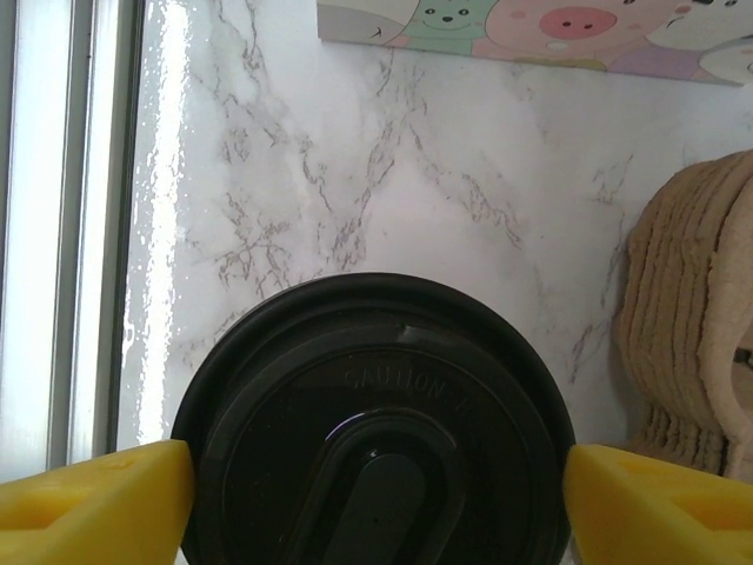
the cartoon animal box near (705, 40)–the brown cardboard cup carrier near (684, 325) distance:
12.6 cm
